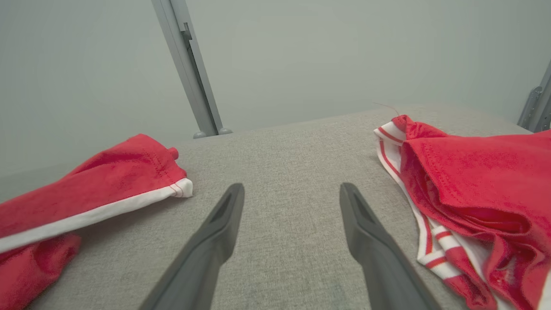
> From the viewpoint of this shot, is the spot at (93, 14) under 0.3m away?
No
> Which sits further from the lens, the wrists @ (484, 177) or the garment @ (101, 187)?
garment
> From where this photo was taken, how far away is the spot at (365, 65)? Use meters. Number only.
0.619
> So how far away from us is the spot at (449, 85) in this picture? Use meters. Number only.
0.660
